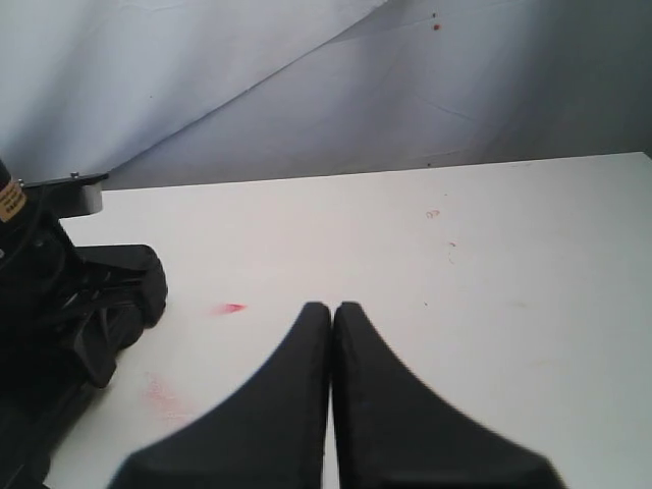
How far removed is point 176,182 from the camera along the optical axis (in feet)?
3.40

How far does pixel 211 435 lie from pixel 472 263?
450mm

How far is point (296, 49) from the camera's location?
88.5cm

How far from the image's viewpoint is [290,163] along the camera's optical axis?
99.8 cm

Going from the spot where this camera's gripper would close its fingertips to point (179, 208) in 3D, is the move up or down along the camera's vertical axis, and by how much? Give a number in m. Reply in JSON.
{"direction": "up", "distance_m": 0.055}

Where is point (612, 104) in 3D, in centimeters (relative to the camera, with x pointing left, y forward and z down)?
(-50.9, 89.6, -21.2)

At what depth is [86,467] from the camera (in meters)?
0.33

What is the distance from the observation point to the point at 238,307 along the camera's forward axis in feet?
1.53

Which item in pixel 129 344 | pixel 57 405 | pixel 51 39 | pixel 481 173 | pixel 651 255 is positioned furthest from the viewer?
pixel 51 39

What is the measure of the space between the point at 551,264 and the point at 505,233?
65 mm

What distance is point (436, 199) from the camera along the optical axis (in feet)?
1.98

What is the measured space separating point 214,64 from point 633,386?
2.629ft

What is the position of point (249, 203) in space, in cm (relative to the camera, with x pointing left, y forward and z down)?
(9.9, 65.3, -2.8)

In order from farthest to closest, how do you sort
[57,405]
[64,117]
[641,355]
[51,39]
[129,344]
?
[64,117]
[51,39]
[129,344]
[641,355]
[57,405]

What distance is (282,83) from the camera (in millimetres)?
916

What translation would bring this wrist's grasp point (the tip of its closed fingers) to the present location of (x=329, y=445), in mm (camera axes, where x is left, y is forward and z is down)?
(-1, 211, 111)

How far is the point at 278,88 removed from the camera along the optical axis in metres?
0.92

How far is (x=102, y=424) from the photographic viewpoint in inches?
14.33

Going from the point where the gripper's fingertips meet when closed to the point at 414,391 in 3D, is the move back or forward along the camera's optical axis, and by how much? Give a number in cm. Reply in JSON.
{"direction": "back", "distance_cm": 4.3}

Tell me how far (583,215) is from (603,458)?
0.30 metres

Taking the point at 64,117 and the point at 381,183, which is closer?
the point at 381,183

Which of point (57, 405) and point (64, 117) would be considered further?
point (64, 117)

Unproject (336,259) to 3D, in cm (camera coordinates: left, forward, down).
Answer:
(-1.2, 51.5, 3.6)

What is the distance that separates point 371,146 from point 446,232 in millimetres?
463

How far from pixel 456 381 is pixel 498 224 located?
0.23 metres

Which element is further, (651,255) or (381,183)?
(381,183)

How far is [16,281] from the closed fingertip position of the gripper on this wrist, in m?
0.27
